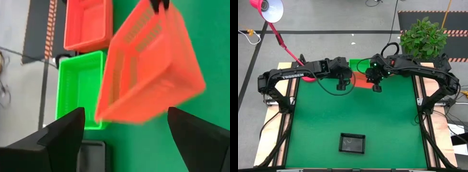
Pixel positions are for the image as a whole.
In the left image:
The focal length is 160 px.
**Question:** By how much does the camera's distance to the surface at (32, 11) exceed its distance to the surface at (150, 57)?
1: 1782mm
2: 394mm
3: 838mm
4: 185mm
**Answer:** 1: 1782mm

**Question:** how far away is the green basket at pixel (78, 88) from the camera in this shot
1: 381mm
2: 237mm
**Answer:** 1: 381mm

**Question:** Compare the depth of the surface at (67, 44) and the surface at (25, 121); which is closer to the camera?
1: the surface at (67, 44)
2: the surface at (25, 121)
**Answer:** 1: the surface at (67, 44)

**Question:** how far away is the surface at (87, 35) from the camera in this shot
1: 415mm
2: 199mm
3: 287mm
4: 138mm
**Answer:** 1: 415mm

**Question:** Let me know the depth of the surface at (5, 6).
1: 5134mm
2: 2367mm
**Answer:** 2: 2367mm

**Question:** Estimate how far from the lens the surface at (54, 21) is.
1: 857mm
2: 412mm
3: 1782mm
**Answer:** 3: 1782mm

